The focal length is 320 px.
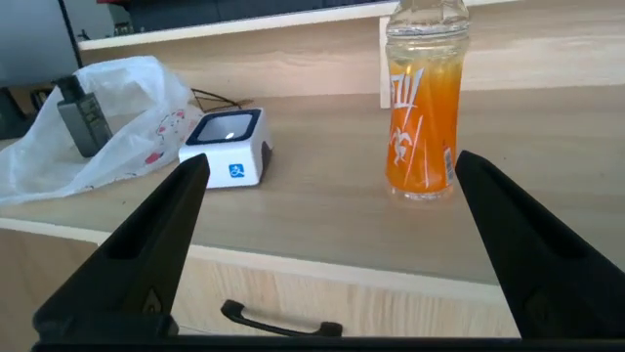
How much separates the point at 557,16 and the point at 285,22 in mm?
455

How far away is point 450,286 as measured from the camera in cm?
22.3

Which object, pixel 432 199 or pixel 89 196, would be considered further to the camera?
pixel 89 196

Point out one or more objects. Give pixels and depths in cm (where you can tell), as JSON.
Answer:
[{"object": "orange drink bottle", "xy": [423, 108], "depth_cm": 26.5}, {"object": "white box scanner", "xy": [228, 147], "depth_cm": 36.8}, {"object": "white plastic shopping bag", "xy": [128, 116]}, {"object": "grey bottle", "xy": [80, 119], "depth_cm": 55.4}]

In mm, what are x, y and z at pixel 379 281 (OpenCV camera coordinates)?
(50, 78, 238)

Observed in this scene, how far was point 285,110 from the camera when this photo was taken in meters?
0.659

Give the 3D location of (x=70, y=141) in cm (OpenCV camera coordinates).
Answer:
(-44.4, -6.4, 58.6)

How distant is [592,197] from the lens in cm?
27.8

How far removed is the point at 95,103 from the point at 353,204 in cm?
54.1

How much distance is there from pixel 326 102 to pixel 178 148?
1.009 feet

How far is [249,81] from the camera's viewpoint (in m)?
0.774

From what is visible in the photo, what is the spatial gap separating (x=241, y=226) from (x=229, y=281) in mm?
55

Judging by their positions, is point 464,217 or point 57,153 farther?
point 57,153

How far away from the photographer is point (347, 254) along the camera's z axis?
0.265m

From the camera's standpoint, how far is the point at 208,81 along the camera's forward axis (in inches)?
32.05

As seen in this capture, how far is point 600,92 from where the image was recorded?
47.2cm

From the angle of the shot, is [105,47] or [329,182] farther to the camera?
[105,47]

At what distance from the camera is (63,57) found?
30.73 inches
